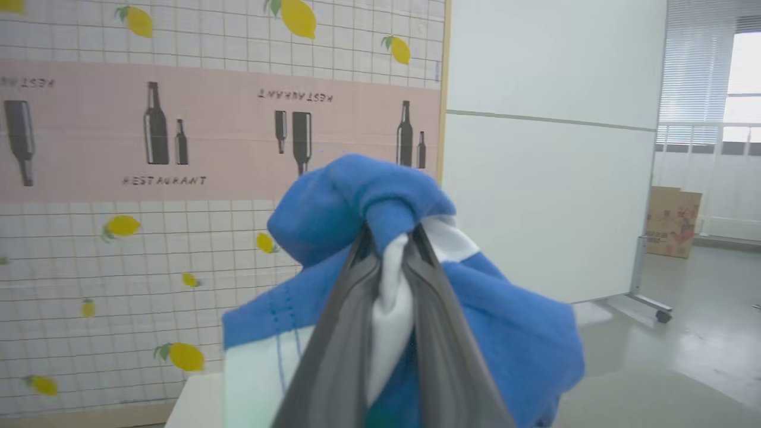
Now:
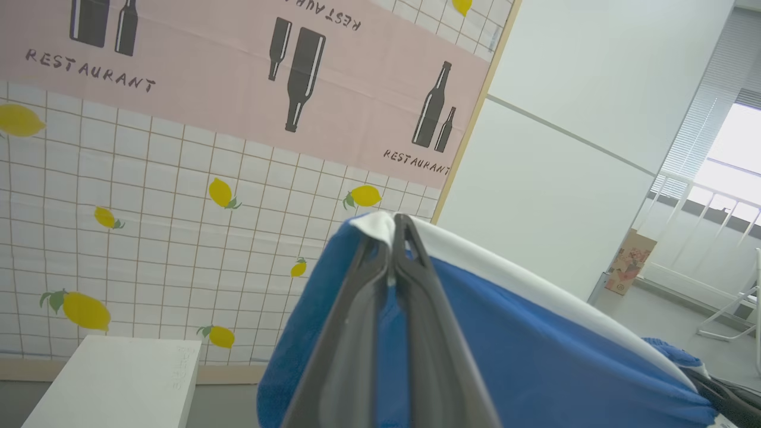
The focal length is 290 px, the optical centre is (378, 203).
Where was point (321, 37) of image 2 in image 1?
[307, 114]
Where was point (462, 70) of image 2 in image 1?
[419, 102]
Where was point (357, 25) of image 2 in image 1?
[330, 98]
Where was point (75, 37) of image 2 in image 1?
[150, 162]
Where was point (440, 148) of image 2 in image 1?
[421, 166]
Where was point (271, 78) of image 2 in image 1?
[281, 152]
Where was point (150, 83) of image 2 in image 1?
[202, 178]
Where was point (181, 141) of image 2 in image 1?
[230, 212]
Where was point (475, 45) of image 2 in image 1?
[424, 81]
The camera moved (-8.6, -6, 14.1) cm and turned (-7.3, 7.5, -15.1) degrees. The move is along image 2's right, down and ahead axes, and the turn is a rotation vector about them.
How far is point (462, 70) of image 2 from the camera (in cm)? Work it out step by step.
In image 1: (419, 102)
Lens distortion: small
With the camera's turn undone = (419, 102) rotated by (7.3, -7.5, 15.1) degrees = (413, 71)
Parallax in x = 413 - 462 = -49 px
Pixels from centre = 413 - 378 = 35 px
Depth = (focal length × move right - pixels from centre × move ahead) / parallax = (290 × (-8.6) - 35 × 14.1) / (-49) = (-2494 - 493.5) / (-49) = -2987.5 / (-49) = 61.0 cm
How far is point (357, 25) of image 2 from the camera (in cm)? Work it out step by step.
In image 1: (330, 98)
Lens distortion: small
With the camera's turn undone = (330, 98) rotated by (7.3, -7.5, 15.1) degrees = (323, 36)
Parallax in x = 323 - 357 = -34 px
Pixels from centre = 323 - 378 = -55 px
Depth = (focal length × move right - pixels from centre × move ahead) / parallax = (290 × (-8.6) - (-55) × 14.1) / (-34) = (-2494 - (-775.5)) / (-34) = -1718.5 / (-34) = 50.5 cm
